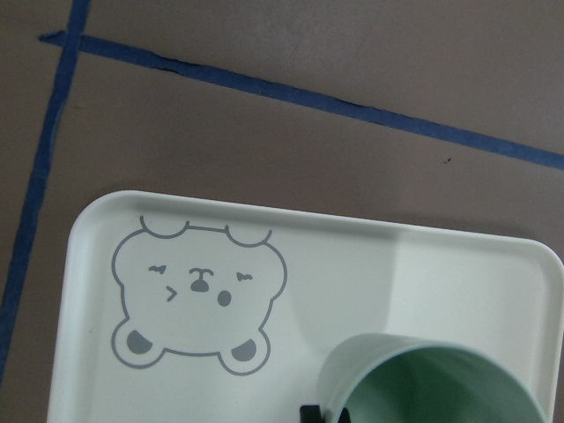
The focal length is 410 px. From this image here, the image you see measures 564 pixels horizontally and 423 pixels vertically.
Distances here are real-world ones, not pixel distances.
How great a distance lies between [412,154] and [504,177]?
2.60 inches

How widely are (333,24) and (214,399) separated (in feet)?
0.80

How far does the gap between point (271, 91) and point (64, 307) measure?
173mm

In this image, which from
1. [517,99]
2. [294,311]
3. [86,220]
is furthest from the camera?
[517,99]

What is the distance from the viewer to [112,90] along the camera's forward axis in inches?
9.40

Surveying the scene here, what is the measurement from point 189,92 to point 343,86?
9.5cm

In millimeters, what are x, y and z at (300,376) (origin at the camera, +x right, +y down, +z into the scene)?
(11, 103, 252)

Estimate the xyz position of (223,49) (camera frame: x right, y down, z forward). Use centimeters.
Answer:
(-3.6, -9.7, 24.7)

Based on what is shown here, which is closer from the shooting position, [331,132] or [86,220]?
[86,220]

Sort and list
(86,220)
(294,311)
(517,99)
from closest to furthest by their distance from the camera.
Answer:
1. (86,220)
2. (294,311)
3. (517,99)

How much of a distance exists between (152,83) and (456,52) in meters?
0.20

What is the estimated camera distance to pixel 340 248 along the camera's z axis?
0.836 feet

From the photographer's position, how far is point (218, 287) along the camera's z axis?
9.65 inches

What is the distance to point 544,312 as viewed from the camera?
27.2 centimetres

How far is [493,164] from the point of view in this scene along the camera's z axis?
270 millimetres

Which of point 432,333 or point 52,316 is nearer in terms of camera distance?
point 52,316

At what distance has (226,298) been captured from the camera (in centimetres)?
24.6

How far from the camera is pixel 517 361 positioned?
0.27 m

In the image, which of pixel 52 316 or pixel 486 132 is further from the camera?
pixel 486 132

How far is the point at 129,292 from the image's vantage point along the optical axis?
23.7cm

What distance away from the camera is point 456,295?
26.5 centimetres

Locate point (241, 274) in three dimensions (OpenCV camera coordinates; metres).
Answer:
(-0.025, 0.039, 0.247)

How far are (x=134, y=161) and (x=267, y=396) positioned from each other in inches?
6.41
